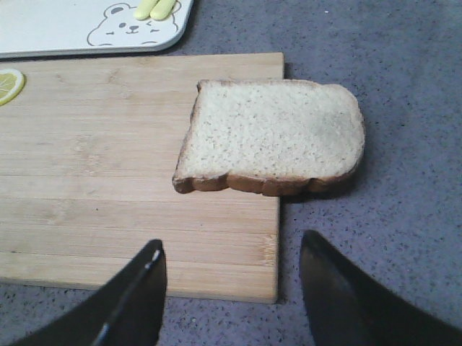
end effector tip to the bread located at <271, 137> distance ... 16.5 cm
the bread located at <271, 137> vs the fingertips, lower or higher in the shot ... higher
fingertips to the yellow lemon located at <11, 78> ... 23.2 cm left, 2.3 cm up, 28.4 cm forward
